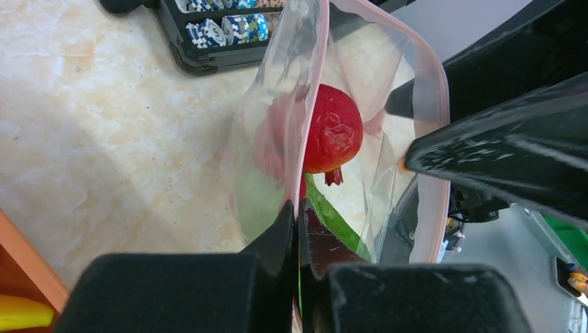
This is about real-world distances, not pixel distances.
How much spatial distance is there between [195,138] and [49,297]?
259 mm

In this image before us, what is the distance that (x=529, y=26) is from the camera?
0.129 metres

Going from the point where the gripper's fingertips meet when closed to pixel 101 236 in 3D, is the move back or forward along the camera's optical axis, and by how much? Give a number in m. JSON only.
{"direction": "forward", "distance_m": 0.165}

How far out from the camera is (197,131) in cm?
39.8

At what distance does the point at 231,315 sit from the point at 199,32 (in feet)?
1.372

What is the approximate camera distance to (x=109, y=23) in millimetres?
383

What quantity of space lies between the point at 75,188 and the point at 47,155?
0.044 meters

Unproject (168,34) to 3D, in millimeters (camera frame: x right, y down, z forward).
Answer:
(-170, -172, 388)

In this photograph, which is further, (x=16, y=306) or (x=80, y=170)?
(x=80, y=170)

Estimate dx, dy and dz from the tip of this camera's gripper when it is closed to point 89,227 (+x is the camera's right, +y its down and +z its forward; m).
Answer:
(-0.221, 0.044, 0.163)

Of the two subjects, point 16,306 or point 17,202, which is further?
point 17,202

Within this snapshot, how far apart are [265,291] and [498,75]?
0.511 feet

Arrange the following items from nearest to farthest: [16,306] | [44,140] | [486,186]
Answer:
[486,186] < [16,306] < [44,140]

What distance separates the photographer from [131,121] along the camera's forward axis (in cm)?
36.2

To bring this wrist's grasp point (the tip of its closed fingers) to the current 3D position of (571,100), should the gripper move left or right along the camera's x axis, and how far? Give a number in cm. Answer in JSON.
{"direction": "right", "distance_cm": 8.9}

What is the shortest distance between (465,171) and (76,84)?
1.336 ft

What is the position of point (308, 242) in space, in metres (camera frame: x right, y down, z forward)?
(0.003, 0.023, 0.091)

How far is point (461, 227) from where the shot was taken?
0.589 meters

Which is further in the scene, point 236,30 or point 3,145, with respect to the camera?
point 236,30

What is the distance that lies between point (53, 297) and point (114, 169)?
0.207m

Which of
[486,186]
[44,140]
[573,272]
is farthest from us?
[573,272]

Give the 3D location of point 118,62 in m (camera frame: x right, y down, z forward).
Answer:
(-0.227, -0.132, 0.375)

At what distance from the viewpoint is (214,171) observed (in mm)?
393

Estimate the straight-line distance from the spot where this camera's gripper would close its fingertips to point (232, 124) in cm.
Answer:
29.9

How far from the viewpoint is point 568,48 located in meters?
0.131

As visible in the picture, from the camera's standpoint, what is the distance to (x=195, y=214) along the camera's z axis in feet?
1.205

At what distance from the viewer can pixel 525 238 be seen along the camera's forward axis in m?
0.691
